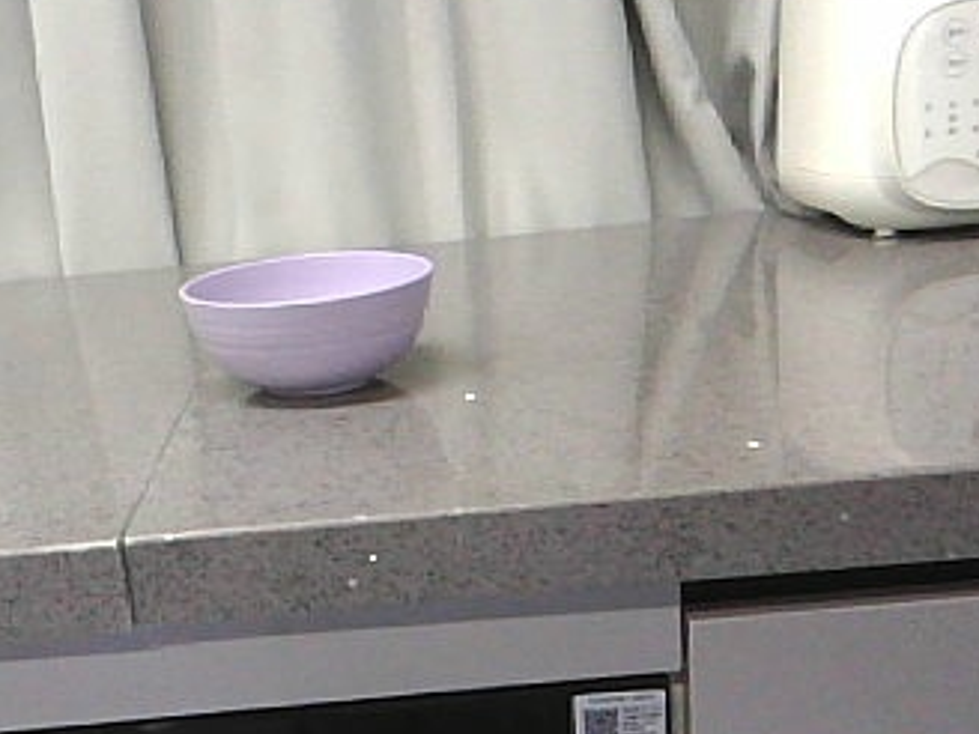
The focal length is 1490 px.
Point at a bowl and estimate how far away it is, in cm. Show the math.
Location: (311, 323)
Edge pixels: (189, 323), (419, 323)
Size in pixels = 419 − 189 = 230 px
Real size ≈ 11.6 cm
Distance from the camera = focal length × real size ÷ size in pixels = 1490 × 11.6 ÷ 230 = 75.1 cm
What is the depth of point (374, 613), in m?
0.616
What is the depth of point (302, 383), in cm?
74.6
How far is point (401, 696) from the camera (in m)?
0.638
